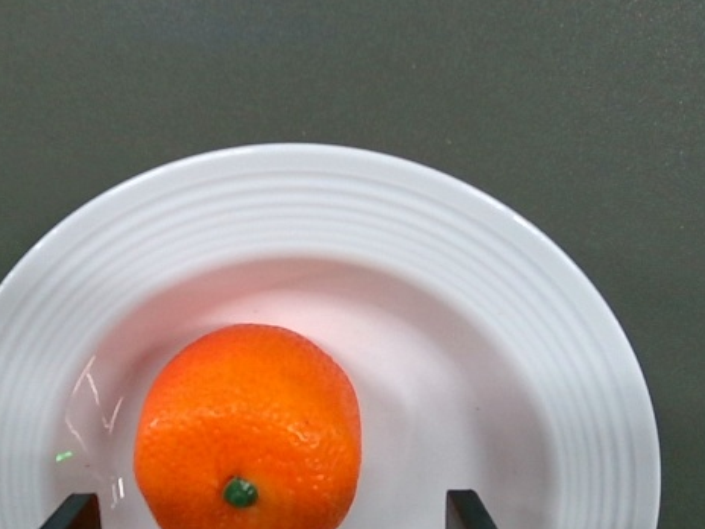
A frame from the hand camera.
**Checking: how far is the spot at pixel (x=128, y=19) from my camera right now, in centimeters?**
18.4

**Which is at less depth: the orange at (x=249, y=446) or the spot at pixel (x=155, y=315)?**
orange at (x=249, y=446)

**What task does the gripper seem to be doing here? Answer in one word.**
Grasping

**Is the spot at pixel (x=603, y=260) nearer to the point the photo was taken from than the plate at (x=310, y=210)?**
no

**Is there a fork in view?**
No, there is no fork in view.

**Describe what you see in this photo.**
An orange citrus fruit with a small green stem end sits in a shiny white dish with a ridged rim. The dish rests on a plain dark grey-green surface. The dark tips of a gripper show at the bottom edge of the photo.

